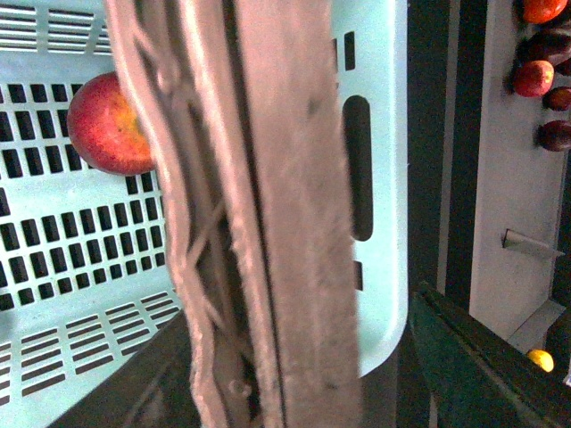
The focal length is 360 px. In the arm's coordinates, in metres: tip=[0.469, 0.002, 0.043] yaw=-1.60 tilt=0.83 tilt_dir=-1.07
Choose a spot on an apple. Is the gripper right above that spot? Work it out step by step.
Apple: at (110, 125)
Spot straight below the gripper: (72, 205)
Gap right in the picture ≈ 0.011 m
Gap up in the picture ≈ 0.061 m
Picture right, in the arm's axes = (cos(yaw), sin(yaw)) = (cos(-1.60), sin(-1.60)) = (-0.029, -1.000)
Picture up, in the arm's axes = (-sin(yaw), cos(yaw)) = (1.000, -0.029)
Move = gap right * picture right + gap up * picture up = 0.011 * (-0.029, -1.000) + 0.061 * (1.000, -0.029) = (0.061, -0.013) m
Target = tip + move = (0.469, 0.002) + (0.061, -0.013) = (0.530, -0.011) m
Distance to move = sqrt(0.061^2 + (-0.013)^2) = 0.062 m
Lined up (within 0.02 m)? 0.062 >= 0.02, so no
